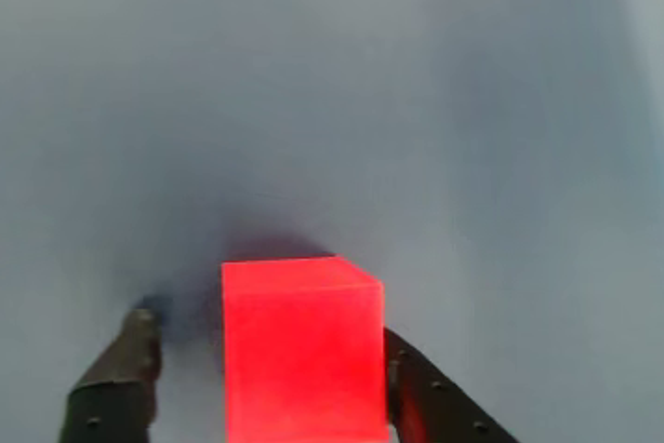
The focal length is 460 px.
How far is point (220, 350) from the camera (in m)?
0.140
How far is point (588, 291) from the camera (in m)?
0.156
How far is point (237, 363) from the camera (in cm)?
10.3
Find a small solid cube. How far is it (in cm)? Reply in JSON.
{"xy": [304, 358], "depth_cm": 10.4}
